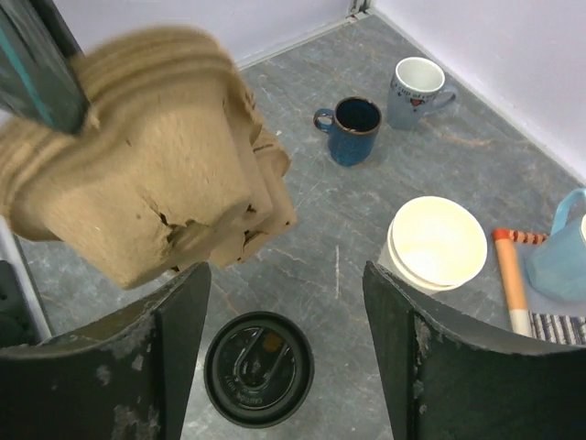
the black cup lid at pixel <259, 357> L/R: Left
end effector to the black cup lid at pixel <259, 357> axial: 0.8 inches
